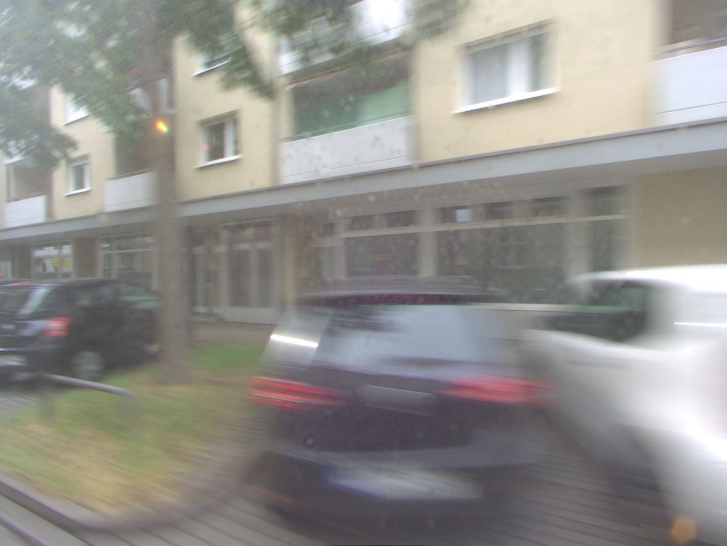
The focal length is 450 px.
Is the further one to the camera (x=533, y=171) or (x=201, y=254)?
(x=201, y=254)

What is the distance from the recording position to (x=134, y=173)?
15.7 meters

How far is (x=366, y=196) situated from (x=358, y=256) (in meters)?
2.01

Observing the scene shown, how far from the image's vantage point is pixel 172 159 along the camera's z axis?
514cm

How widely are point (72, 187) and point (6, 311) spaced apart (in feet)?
49.7

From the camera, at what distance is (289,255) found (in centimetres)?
1225

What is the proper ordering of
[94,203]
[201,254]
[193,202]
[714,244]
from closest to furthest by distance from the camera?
1. [714,244]
2. [193,202]
3. [201,254]
4. [94,203]

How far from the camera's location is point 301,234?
12483 mm

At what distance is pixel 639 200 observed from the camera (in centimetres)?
780

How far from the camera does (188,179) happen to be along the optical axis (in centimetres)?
1449

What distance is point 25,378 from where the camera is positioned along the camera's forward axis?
6.91 meters

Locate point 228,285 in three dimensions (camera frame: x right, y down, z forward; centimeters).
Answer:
(-433, 39, 1450)

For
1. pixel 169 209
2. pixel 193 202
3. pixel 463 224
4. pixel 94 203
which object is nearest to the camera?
pixel 169 209

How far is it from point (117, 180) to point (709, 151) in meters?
17.3

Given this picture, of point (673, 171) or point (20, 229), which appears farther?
point (20, 229)

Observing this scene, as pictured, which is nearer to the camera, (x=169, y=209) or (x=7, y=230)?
(x=169, y=209)

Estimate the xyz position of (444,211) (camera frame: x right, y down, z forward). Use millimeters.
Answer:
(1784, -1296, 9835)

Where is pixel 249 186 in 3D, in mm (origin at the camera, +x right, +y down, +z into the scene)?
(-3292, -2407, 13028)

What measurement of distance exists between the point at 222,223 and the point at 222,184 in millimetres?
1126

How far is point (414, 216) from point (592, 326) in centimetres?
892

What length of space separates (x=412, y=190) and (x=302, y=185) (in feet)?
8.65

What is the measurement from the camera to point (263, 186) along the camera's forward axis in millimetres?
12712

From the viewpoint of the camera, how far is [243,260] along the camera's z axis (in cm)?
1381
